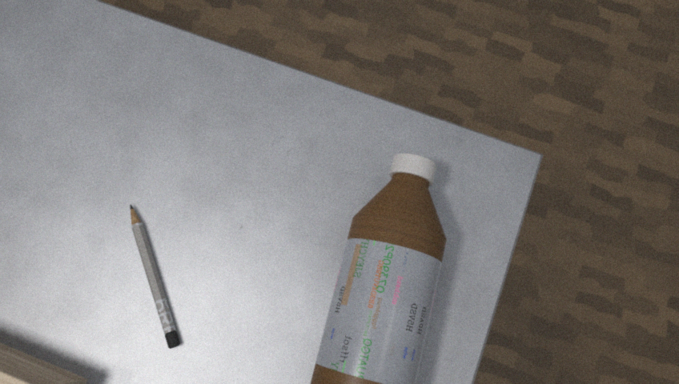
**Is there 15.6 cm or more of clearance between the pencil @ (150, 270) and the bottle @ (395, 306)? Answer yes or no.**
No.

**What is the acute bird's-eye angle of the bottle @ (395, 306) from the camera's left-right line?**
76°.

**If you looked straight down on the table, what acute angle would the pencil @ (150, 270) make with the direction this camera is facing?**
22°.

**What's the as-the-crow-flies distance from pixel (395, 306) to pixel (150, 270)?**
17.6 cm.

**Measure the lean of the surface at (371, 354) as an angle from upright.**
88°.

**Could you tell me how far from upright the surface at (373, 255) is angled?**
65°.

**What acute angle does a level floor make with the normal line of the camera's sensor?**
77°.

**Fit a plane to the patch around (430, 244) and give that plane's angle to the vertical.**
52°.

